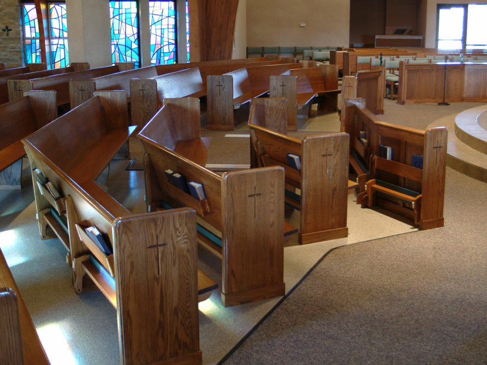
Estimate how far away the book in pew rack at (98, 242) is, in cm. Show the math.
Edges: (88, 226), (112, 254)
Real size ≈ 13.8 cm
Size in the image = √((112 − 88)² + (254 − 226)²) = 37 px
Focal length ≈ 530 px
Depth = focal length × real size / size in the image = 530 × 13.8 / 37 = 197.7 cm
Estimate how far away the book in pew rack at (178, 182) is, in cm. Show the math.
Edges: (164, 170), (189, 192)
Real size ≈ 17.3 cm
Size in the image = √((189 − 164)² + (192 − 170)²) = 33 px
Depth = focal length × real size / size in the image = 530 × 17.3 / 33 = 277.8 cm
